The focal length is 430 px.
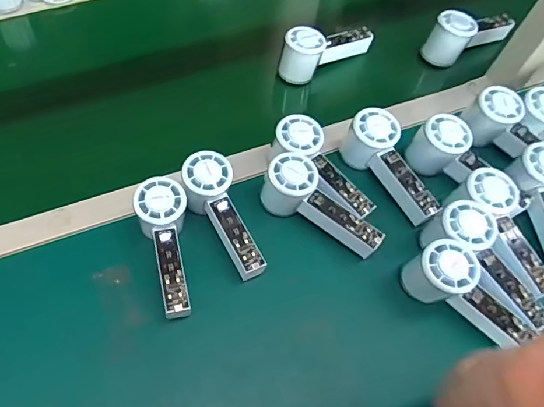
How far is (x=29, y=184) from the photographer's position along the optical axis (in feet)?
3.73

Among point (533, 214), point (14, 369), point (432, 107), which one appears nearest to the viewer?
point (14, 369)

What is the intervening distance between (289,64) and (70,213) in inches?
14.75

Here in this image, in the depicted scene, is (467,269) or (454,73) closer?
(467,269)

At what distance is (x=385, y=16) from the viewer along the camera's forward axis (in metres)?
1.31

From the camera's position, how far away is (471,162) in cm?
59.3

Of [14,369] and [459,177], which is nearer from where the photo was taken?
[14,369]

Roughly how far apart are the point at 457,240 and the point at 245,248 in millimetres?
224

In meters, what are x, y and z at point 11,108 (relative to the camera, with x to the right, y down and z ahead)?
(-0.696, -0.253, 1.085)

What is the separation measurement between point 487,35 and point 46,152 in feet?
3.42

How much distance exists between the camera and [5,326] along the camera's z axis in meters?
0.46

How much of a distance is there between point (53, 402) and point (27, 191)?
2.736 ft

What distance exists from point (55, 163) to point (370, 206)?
3.214 feet

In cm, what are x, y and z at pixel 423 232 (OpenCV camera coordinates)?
(17.2, 3.8, 55.0)

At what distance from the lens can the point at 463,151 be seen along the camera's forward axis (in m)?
0.58

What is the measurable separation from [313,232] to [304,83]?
257mm

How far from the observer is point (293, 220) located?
0.55 metres

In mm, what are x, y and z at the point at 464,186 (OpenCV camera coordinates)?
(216, -15, 555)

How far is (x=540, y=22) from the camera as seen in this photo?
0.65 metres

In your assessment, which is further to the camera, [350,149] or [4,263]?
[350,149]

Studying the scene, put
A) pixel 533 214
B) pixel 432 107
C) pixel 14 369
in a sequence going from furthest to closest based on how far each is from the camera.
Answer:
pixel 432 107 > pixel 533 214 > pixel 14 369

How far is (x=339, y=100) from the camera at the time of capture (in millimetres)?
1091

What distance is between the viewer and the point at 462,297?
0.49m
